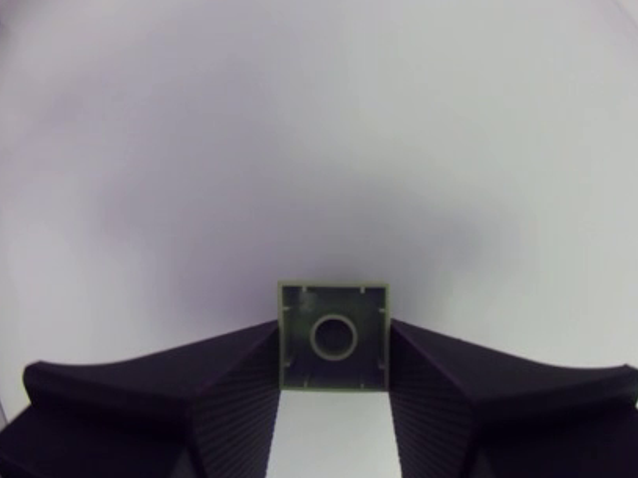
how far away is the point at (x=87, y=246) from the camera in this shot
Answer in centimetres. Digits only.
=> 14.0
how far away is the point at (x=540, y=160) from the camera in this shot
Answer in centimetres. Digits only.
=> 12.0
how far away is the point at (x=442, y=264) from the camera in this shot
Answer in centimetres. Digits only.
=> 12.0
